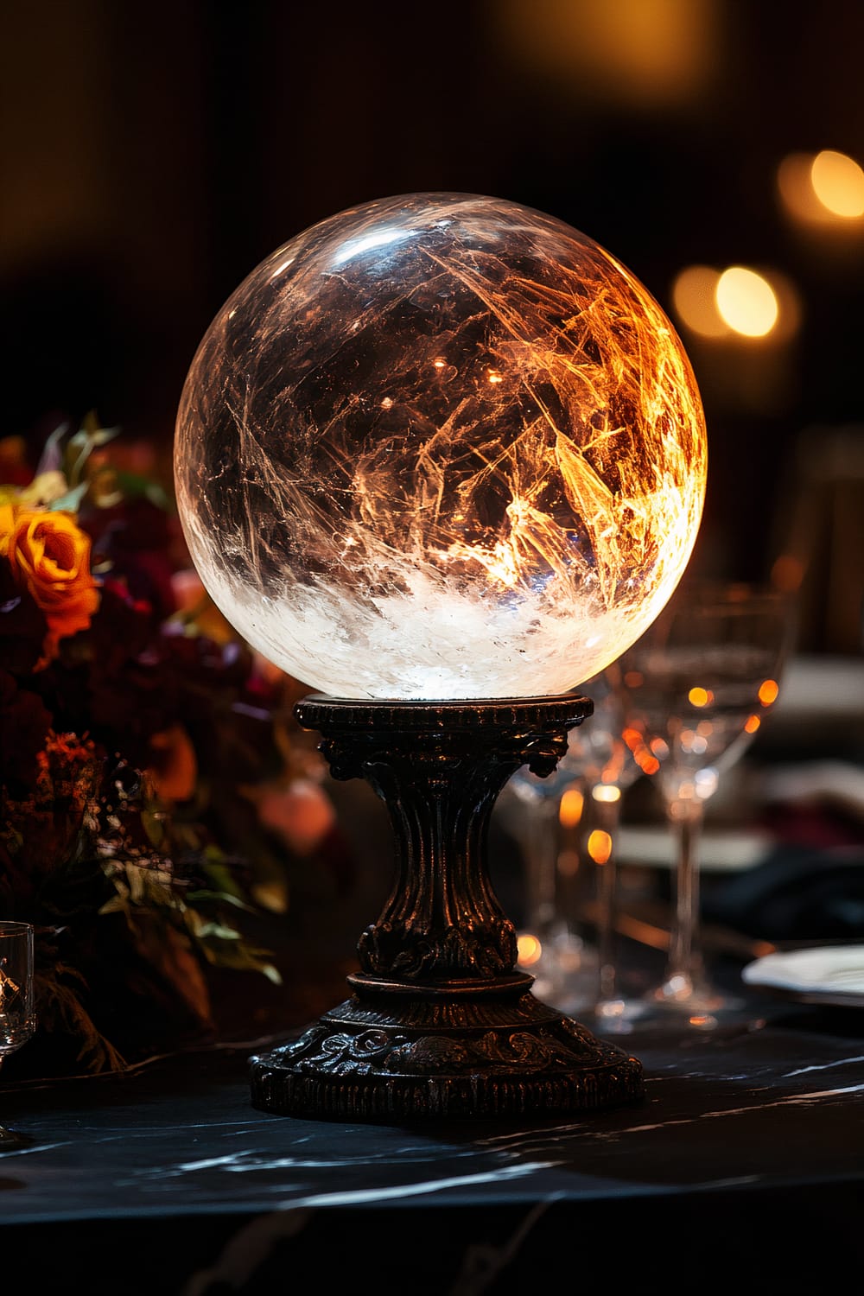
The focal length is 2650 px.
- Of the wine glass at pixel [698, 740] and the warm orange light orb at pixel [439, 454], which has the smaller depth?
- the warm orange light orb
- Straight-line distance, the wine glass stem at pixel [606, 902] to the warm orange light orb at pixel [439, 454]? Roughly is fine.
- roughly 39 centimetres
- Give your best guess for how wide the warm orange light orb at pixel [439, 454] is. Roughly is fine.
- roughly 19 centimetres
